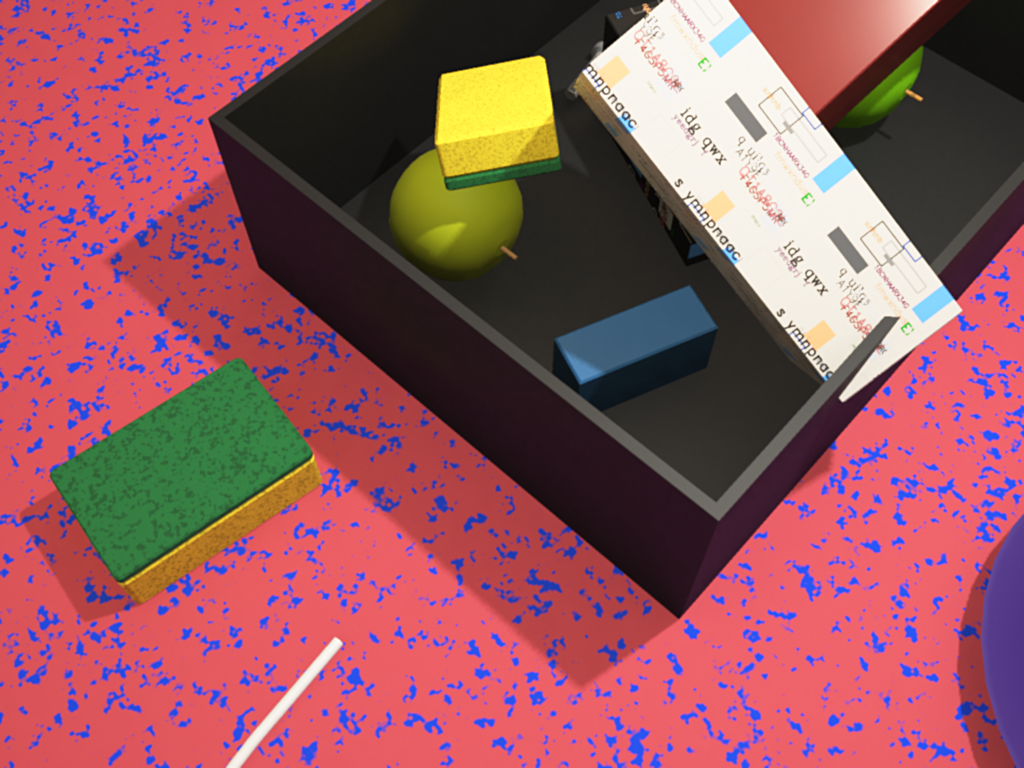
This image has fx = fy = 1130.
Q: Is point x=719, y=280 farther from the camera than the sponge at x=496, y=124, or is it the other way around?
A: Point x=719, y=280.
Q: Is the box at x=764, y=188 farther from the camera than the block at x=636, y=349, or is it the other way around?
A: The block.
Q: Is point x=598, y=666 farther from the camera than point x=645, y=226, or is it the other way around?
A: Point x=645, y=226.
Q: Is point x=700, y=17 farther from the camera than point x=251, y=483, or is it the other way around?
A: Point x=251, y=483.
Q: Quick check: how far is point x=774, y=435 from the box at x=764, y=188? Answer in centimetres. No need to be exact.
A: 16 centimetres.
